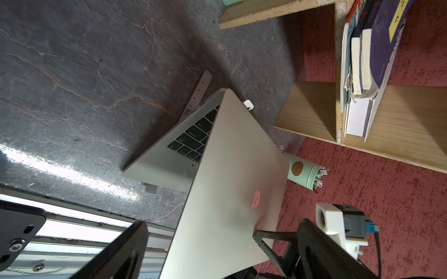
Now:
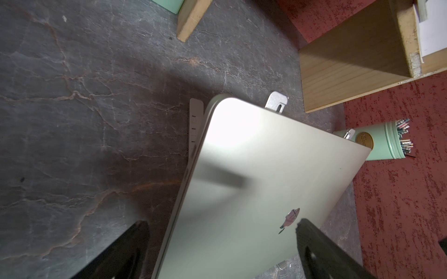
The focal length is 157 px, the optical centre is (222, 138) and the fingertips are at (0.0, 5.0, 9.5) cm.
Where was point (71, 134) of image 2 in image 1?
[132, 49]
